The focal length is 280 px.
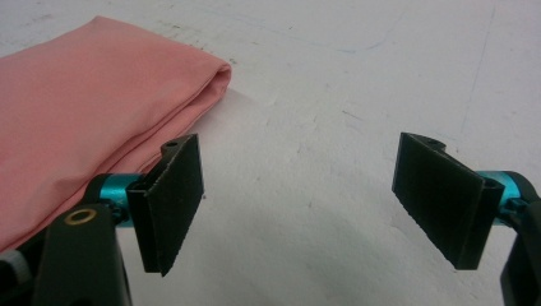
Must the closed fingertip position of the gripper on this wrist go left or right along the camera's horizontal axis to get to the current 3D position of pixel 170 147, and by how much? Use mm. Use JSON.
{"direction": "left", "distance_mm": 40}

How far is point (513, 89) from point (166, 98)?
0.223 m

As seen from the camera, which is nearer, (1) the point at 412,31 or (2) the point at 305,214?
(2) the point at 305,214

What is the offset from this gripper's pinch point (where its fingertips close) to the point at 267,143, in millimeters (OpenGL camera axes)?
(-10, 12, -45)

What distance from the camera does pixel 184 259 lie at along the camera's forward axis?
0.116 meters

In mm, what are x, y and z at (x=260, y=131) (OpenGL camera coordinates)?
(-5, 12, -163)

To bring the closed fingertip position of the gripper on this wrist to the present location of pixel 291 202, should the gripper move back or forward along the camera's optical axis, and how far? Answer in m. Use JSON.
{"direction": "forward", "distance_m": 0.021}

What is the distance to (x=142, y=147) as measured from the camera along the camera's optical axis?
0.456ft

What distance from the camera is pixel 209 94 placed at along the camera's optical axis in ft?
0.530

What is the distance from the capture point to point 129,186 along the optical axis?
0.066 metres

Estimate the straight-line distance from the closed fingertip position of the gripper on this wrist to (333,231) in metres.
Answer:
0.036

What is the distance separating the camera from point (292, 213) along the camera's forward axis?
12.9 centimetres

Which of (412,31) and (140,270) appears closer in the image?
(140,270)

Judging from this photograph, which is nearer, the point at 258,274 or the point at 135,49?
the point at 258,274

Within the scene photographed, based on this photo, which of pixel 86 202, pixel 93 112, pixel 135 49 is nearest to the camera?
pixel 86 202

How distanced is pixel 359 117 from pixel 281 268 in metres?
0.102

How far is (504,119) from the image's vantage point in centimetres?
16.8

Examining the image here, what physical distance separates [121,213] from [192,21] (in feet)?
0.759

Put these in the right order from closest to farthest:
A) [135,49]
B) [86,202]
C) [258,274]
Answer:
[86,202] → [258,274] → [135,49]

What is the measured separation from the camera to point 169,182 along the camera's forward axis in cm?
7.4

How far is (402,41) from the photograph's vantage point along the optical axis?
0.746ft

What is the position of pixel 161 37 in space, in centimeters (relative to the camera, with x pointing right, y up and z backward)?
(-6.8, 7.2, -17.4)

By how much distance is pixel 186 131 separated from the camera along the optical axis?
0.537 feet

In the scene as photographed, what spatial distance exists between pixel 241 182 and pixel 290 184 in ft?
0.080

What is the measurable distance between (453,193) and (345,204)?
2.40 inches

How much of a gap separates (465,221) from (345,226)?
0.192ft

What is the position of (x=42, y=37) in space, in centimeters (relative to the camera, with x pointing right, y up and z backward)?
(-19.6, 9.9, -23.7)
